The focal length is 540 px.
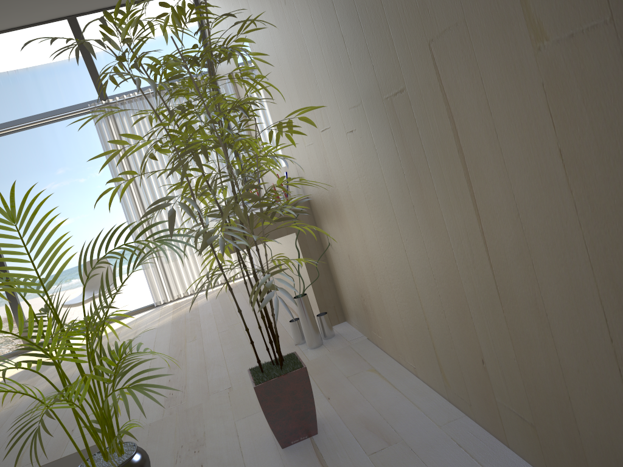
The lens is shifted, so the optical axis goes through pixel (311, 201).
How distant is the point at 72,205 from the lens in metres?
14.7

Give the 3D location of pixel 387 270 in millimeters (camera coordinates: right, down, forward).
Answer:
(304, 278, 2164)

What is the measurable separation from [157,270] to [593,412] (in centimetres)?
469

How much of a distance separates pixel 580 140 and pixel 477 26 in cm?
34

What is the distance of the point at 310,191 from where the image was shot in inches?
119

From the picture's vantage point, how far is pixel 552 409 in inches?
51.0

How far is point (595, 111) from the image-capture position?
2.91 feet

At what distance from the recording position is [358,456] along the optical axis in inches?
69.8

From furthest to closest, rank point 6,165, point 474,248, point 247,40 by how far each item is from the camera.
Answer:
point 6,165 > point 247,40 > point 474,248

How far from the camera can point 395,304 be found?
220 centimetres

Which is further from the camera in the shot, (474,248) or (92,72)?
(92,72)

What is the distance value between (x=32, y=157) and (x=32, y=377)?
11.9 meters

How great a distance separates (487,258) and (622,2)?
0.74 metres

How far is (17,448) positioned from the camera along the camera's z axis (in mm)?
2756

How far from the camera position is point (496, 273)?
4.43 ft

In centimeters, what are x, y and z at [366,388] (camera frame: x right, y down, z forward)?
(23, 78, 224)

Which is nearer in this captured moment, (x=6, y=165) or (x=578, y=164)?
(x=578, y=164)

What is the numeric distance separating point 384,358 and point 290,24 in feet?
5.18

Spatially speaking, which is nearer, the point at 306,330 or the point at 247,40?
the point at 247,40

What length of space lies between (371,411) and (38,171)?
14.6 m

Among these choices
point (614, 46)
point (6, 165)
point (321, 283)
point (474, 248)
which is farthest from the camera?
point (6, 165)

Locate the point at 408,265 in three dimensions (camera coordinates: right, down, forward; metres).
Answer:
(0.35, 0.23, 1.92)

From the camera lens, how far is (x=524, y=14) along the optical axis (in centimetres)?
97
